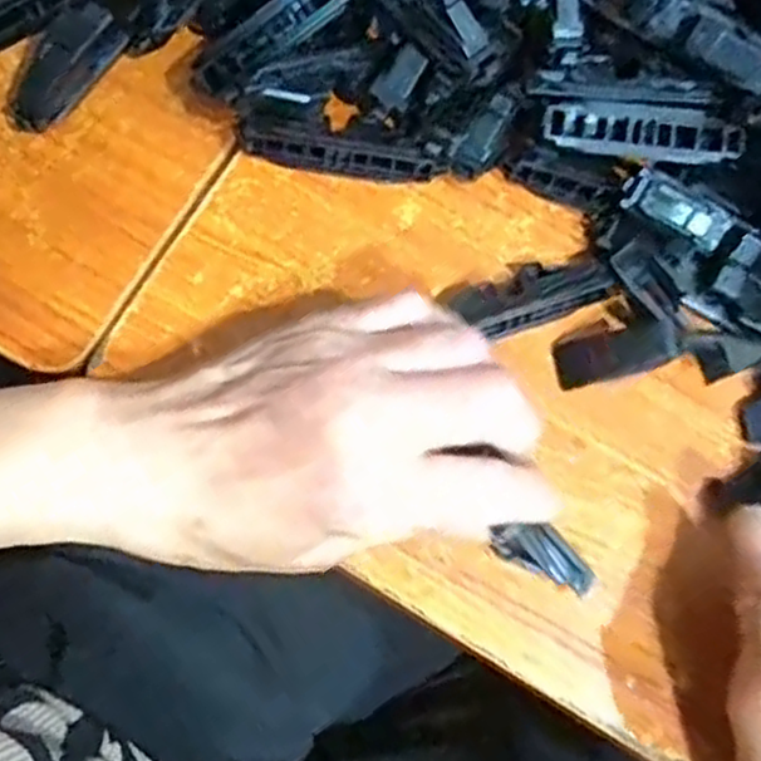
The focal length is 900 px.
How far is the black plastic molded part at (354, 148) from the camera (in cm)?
35.0
